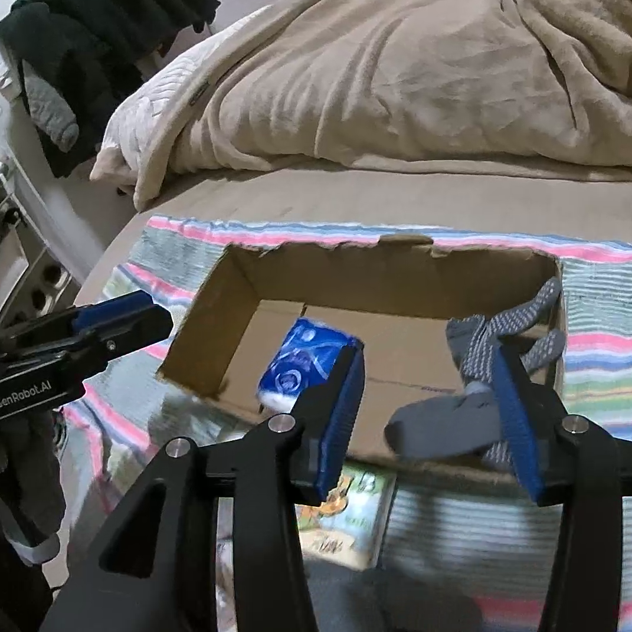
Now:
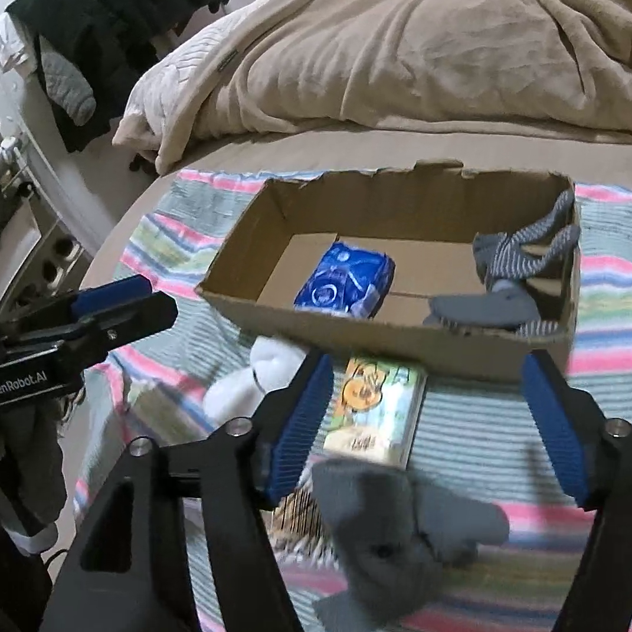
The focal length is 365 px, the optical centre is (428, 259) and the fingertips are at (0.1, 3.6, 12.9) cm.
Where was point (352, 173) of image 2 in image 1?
[312, 244]
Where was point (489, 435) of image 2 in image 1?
[461, 535]
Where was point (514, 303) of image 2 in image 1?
[488, 413]
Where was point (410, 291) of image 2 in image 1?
[379, 376]
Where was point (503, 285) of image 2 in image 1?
[476, 389]
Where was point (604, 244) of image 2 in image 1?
[597, 315]
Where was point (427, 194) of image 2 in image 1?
[396, 269]
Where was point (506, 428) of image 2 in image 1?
[478, 528]
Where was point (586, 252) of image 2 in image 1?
[575, 328]
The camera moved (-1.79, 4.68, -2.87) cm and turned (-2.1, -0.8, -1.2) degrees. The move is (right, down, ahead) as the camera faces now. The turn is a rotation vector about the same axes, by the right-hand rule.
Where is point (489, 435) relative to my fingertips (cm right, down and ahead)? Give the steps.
In image 1: (461, 535)
Lens distortion: too large to triangulate
Depth ≈ 19.4 cm
Right of the camera ≈ 3.6 cm
Down from the camera ≈ 10.3 cm
From the fingertips = (right, down, depth) − fingertips = (3.6, 10.3, 19.4) − (0.1, 3.6, 12.9) = (3.5, 6.7, 6.5) cm
Between the fingers? no
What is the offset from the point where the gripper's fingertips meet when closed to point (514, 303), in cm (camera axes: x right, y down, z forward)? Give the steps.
In image 1: (488, 413)
Lens distortion: too large to triangulate
Depth ≈ 20.4 cm
Right of the camera ≈ 5.0 cm
Down from the camera ≈ 2.5 cm
From the fingertips = (right, down, depth) − fingertips = (5.0, 2.5, 20.4) − (0.1, 3.6, 12.9) = (4.9, -1.1, 7.5) cm
Between the fingers? no
